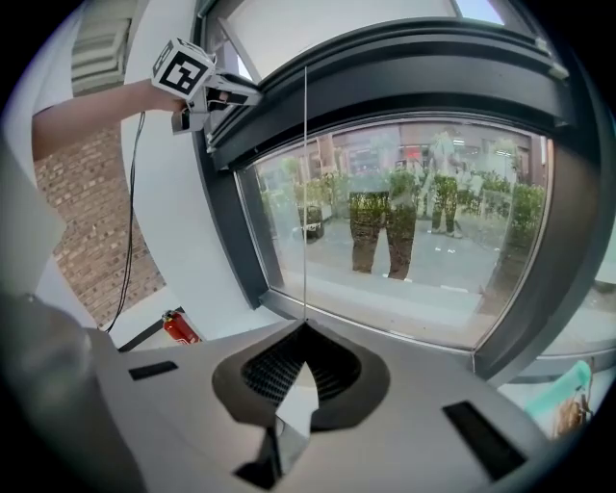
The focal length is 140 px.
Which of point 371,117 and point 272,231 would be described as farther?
point 272,231

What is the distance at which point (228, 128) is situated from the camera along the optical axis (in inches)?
11.43

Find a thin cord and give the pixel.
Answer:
(305, 193)

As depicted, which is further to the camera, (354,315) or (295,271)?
(295,271)

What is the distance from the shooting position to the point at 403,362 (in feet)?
1.049

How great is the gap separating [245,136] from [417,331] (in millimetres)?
749

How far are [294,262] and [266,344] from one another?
1.687 ft

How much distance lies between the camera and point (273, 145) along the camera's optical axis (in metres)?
0.316

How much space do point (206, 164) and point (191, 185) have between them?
9.2 cm

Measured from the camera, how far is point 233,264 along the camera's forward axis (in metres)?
0.543

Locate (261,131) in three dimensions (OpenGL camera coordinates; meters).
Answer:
(-0.103, 0.260, -0.265)

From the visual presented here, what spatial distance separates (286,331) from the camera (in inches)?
3.58

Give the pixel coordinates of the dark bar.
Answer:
(385, 68)

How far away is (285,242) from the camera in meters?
0.566

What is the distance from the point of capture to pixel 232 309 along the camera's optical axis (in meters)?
0.591

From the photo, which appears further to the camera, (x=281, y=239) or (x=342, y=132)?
(x=281, y=239)

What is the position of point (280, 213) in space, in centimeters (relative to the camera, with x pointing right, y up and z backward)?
(-9.8, 12.7, -51.6)

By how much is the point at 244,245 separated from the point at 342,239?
388mm

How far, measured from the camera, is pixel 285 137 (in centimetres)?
27.3
